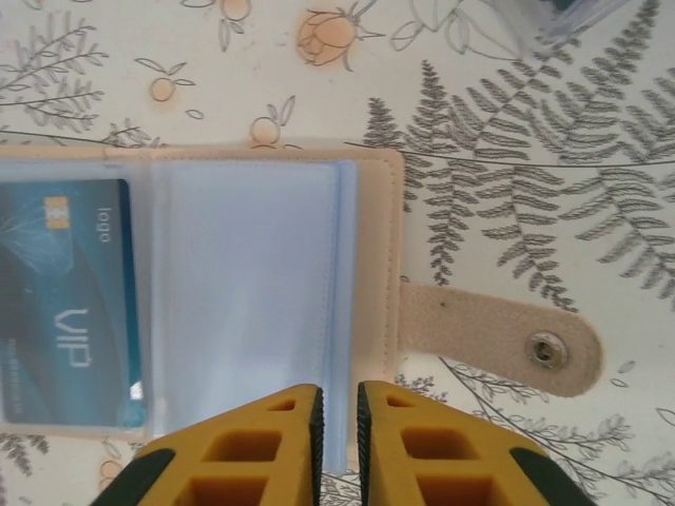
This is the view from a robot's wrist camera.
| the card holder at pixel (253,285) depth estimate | 5.5 inches. |
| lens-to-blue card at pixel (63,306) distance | 5.8 inches. |
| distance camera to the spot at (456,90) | 5.1 inches. |
